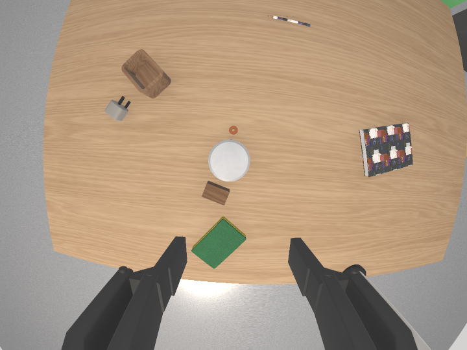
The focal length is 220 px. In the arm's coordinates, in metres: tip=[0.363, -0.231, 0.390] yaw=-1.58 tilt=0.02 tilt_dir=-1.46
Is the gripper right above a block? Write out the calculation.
Block: pixel (216, 192)
Where the gripper would land: (231, 175)
Error right in the picture ~ -0.032 m
Error up in the picture ~ -0.032 m
Picture right, in the arm's axes = (cos(yaw), sin(yaw)) = (cos(-1.58), sin(-1.58)) = (-0.009, -1.000)
Picture up, in the arm's axes = (-sin(yaw), cos(yaw)) = (1.000, -0.009)
Move = error right * picture right + error up * picture up = -0.032 * (-0.009, -1.000) + (-0.032) * (1.000, -0.009) = (-0.032, 0.032) m
Target = tip + move = (0.363, -0.231) + (-0.032, 0.032) = (0.331, -0.199) m
Distance to move = sqrt((-0.032)**2 + 0.032**2) = 0.045 m
Lined up (within 0.02 m)? 0.045 >= 0.02, so no
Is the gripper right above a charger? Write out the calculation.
Charger: pixel (117, 109)
Where the gripper would land: (231, 175)
Error right in the picture ~ -0.254 m
Error up in the picture ~ 0.150 m
Picture right, in the arm's axes = (cos(yaw), sin(yaw)) = (cos(-1.58), sin(-1.58)) = (-0.009, -1.000)
Picture up, in the arm's axes = (-sin(yaw), cos(yaw)) = (1.000, -0.009)
Move = error right * picture right + error up * picture up = -0.254 * (-0.009, -1.000) + 0.150 * (1.000, -0.009) = (0.152, 0.253) m
Target = tip + move = (0.363, -0.231) + (0.152, 0.253) = (0.515, 0.022) m
Distance to move = sqrt(0.152**2 + 0.253**2) = 0.295 m
Lined up (within 0.02 m)? 0.295 >= 0.02, so no
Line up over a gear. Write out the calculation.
Gear: pixel (233, 128)
Where the gripper would land: (231, 175)
Error right in the picture ~ 0.004 m
Error up in the picture ~ 0.106 m
Picture right, in the arm's axes = (cos(yaw), sin(yaw)) = (cos(-1.58), sin(-1.58)) = (-0.009, -1.000)
Picture up, in the arm's axes = (-sin(yaw), cos(yaw)) = (1.000, -0.009)
Move = error right * picture right + error up * picture up = 0.004 * (-0.009, -1.000) + 0.106 * (1.000, -0.009) = (0.106, -0.005) m
Target = tip + move = (0.363, -0.231) + (0.106, -0.005) = (0.469, -0.236) m
Distance to move = sqrt(0.106**2 + (-0.005)**2) = 0.106 m
Lined up before the move (within 0.02 m)? 0.106 >= 0.02, so no
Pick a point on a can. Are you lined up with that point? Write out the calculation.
Can: pixel (229, 160)
Where the gripper would land: (231, 175)
Error right in the picture ~ -0.005 m
Error up in the picture ~ 0.043 m
Picture right, in the arm's axes = (cos(yaw), sin(yaw)) = (cos(-1.58), sin(-1.58)) = (-0.009, -1.000)
Picture up, in the arm's axes = (-sin(yaw), cos(yaw)) = (1.000, -0.009)
Move = error right * picture right + error up * picture up = -0.005 * (-0.009, -1.000) + 0.043 * (1.000, -0.009) = (0.043, 0.005) m
Target = tip + move = (0.363, -0.231) + (0.043, 0.005) = (0.406, -0.226) m
Distance to move = sqrt(0.043**2 + 0.005**2) = 0.043 m
Lined up (within 0.02 m)? 0.043 >= 0.02, so no
